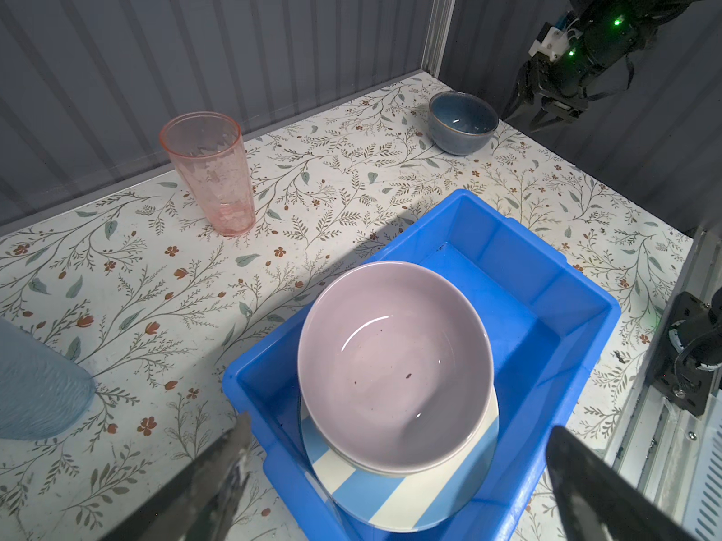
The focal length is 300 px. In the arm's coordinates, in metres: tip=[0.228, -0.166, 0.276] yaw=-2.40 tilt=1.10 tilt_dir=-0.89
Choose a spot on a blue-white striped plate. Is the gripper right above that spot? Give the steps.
Blue-white striped plate: pixel (400, 504)
Where the gripper would land: (364, 486)
Error right in the image ≈ 0.032 m
Error up in the image ≈ -0.013 m
Image right, in the arm's axes = (cos(yaw), sin(yaw)) = (cos(-2.40), sin(-2.40)) = (-0.737, -0.675)
Image up, in the arm's axes = (-sin(yaw), cos(yaw)) = (0.675, -0.737)
Move = error right × image right + error up × image up = 0.032 × (-0.737, -0.675) + (-0.013) × (0.675, -0.737) = (-0.032, -0.012) m
Goal = tip + move = (0.228, -0.166) + (-0.032, -0.012) = (0.196, -0.178) m
Length of the move = √((-0.032)² + (-0.012)²) = 0.034 m
Lined up (within 0.02 m)? 0.034 ≥ 0.02, so no
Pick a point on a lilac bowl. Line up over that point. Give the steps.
Lilac bowl: pixel (394, 355)
Where the gripper would land: (364, 486)
Error right in the image ≈ 0.023 m
Error up in the image ≈ 0.094 m
Image right, in the arm's axes = (cos(yaw), sin(yaw)) = (cos(-2.40), sin(-2.40)) = (-0.737, -0.675)
Image up, in the arm's axes = (-sin(yaw), cos(yaw)) = (0.675, -0.737)
Move = error right × image right + error up × image up = 0.023 × (-0.737, -0.675) + 0.094 × (0.675, -0.737) = (0.046, -0.085) m
Goal = tip + move = (0.228, -0.166) + (0.046, -0.085) = (0.274, -0.251) m
Length of the move = √(0.046² + (-0.085)²) = 0.097 m
Lined up already (within 0.02 m)? 0.097 ≥ 0.02, so no
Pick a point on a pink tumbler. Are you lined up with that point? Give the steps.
Pink tumbler: pixel (201, 138)
Where the gripper would land: (364, 486)
Error right in the image ≈ -0.223 m
Error up in the image ≈ 0.341 m
Image right, in the arm's axes = (cos(yaw), sin(yaw)) = (cos(-2.40), sin(-2.40)) = (-0.737, -0.675)
Image up, in the arm's axes = (-sin(yaw), cos(yaw)) = (0.675, -0.737)
Move = error right × image right + error up × image up = -0.223 × (-0.737, -0.675) + 0.341 × (0.675, -0.737) = (0.395, -0.101) m
Goal = tip + move = (0.228, -0.166) + (0.395, -0.101) = (0.623, -0.267) m
Length of the move = √(0.395² + (-0.101)²) = 0.408 m
Lined up (within 0.02 m)? 0.408 ≥ 0.02, so no
